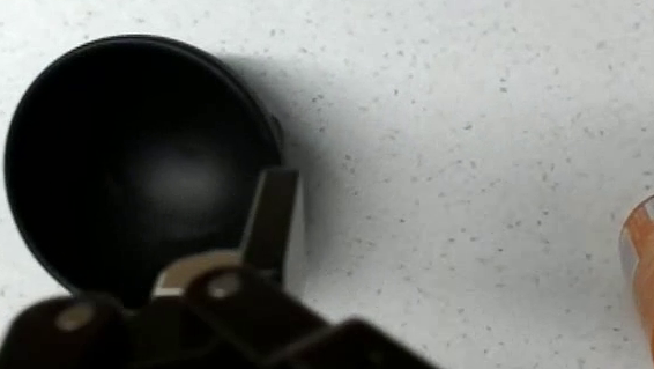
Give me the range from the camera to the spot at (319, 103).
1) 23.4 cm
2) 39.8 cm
2
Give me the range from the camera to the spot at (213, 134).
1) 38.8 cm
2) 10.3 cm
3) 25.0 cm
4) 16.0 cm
1
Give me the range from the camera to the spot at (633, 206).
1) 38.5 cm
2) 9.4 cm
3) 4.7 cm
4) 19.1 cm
1
